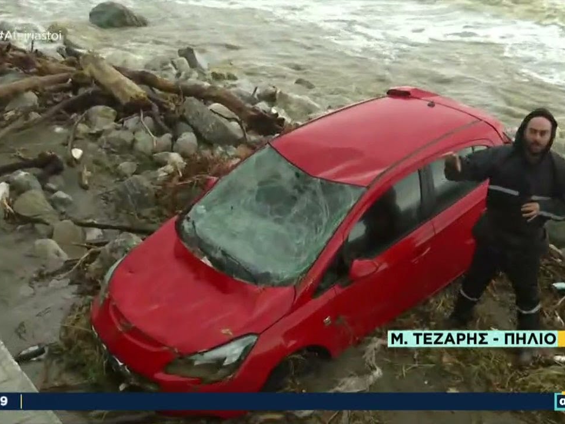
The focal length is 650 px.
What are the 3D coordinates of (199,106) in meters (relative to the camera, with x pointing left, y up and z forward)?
(1.20, 1.53, 9.45)

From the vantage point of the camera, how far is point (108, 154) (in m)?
8.88

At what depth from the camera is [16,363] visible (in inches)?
200

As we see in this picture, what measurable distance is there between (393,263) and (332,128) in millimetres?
1324

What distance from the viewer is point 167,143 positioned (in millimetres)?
8917

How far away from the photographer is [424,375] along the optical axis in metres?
5.27

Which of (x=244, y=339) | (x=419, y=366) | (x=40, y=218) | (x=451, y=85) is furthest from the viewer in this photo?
(x=451, y=85)

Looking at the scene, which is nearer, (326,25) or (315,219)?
(315,219)

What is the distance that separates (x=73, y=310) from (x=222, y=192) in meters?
1.78

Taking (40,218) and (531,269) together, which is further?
(40,218)

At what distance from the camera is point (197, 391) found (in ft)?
14.8

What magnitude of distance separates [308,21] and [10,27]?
27.4 feet

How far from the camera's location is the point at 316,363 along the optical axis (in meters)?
5.19

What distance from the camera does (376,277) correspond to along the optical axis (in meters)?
5.12

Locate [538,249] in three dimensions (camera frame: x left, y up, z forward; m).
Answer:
(-1.98, -0.29, 4.96)

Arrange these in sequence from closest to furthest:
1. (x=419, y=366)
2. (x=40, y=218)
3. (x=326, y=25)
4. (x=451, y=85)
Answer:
(x=419, y=366), (x=40, y=218), (x=451, y=85), (x=326, y=25)

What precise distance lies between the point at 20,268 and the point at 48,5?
1653cm

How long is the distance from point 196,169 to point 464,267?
11.5ft

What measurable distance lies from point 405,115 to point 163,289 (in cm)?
261

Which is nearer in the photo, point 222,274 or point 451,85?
point 222,274

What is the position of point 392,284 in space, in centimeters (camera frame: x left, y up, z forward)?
(-90, -59, 527)

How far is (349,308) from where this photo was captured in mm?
5017

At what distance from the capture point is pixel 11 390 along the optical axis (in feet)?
15.8
